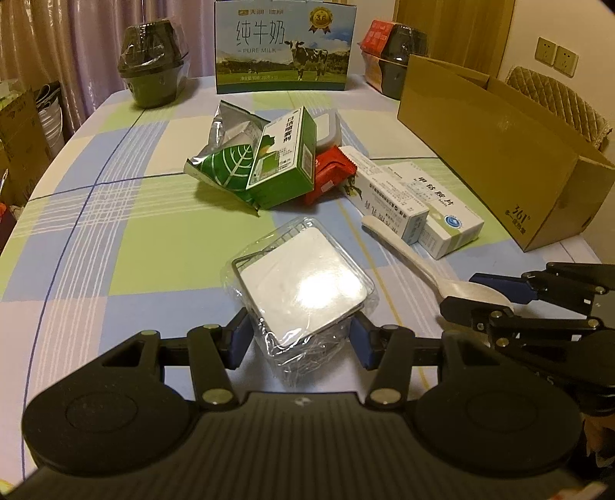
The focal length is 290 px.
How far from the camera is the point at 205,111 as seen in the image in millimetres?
431

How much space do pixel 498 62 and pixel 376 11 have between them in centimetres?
49.6

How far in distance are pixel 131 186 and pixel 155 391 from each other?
29.6 cm

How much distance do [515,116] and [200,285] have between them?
347 mm

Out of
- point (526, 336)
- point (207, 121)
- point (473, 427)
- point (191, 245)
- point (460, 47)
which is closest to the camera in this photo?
point (473, 427)

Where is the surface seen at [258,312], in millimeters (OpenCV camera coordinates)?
(-21, 34, 138)

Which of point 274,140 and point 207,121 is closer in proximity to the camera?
point 274,140

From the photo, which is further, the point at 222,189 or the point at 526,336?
the point at 222,189

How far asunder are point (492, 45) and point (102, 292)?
1.18 m

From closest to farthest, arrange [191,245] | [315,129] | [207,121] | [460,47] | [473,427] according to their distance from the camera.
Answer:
[473,427] < [191,245] < [315,129] < [207,121] < [460,47]

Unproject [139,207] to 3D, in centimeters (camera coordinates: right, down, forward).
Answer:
(-16.6, -3.7, 26.0)

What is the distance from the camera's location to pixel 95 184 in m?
0.28

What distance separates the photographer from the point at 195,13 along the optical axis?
0.95 m

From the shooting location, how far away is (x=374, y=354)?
0.10m

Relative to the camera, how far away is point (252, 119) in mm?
320

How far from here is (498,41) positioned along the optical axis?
628 mm

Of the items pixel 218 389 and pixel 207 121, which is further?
pixel 207 121

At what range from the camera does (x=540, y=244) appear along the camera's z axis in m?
0.25

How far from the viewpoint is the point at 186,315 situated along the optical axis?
18.4 cm

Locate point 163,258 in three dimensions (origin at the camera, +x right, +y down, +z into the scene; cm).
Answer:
(-11.4, 1.2, 21.8)

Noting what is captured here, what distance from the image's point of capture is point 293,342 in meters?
0.13

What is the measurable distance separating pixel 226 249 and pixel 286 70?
17.02 inches

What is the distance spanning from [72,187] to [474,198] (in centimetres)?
51.9
